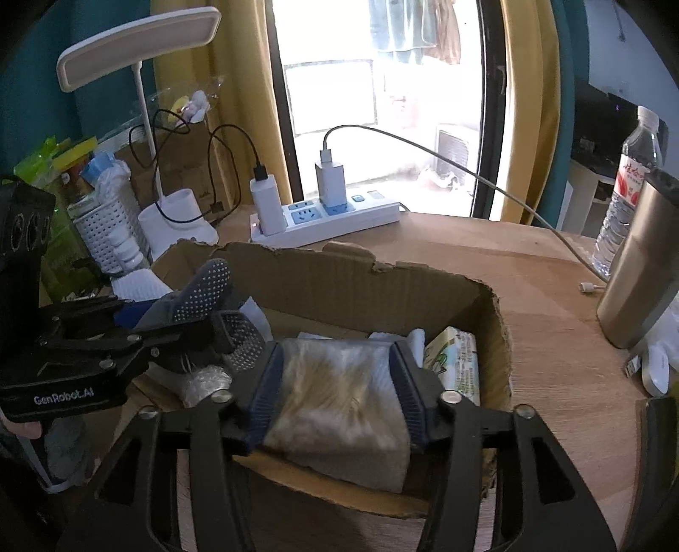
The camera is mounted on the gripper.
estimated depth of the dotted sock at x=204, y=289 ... 152 mm
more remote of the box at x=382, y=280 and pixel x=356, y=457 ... The box at x=382, y=280
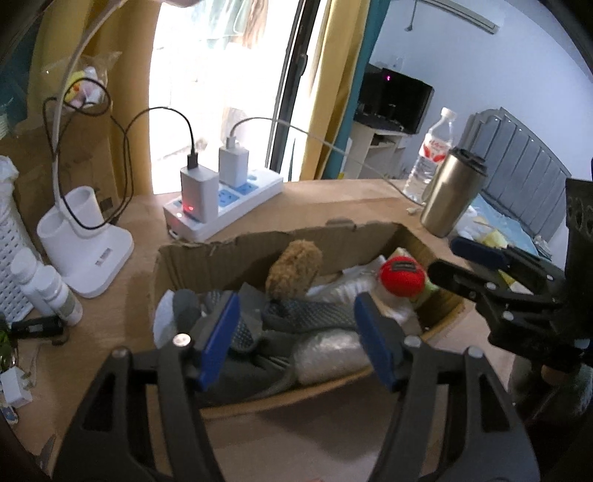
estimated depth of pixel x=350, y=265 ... 261 mm
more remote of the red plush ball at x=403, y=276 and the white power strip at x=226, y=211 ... The white power strip
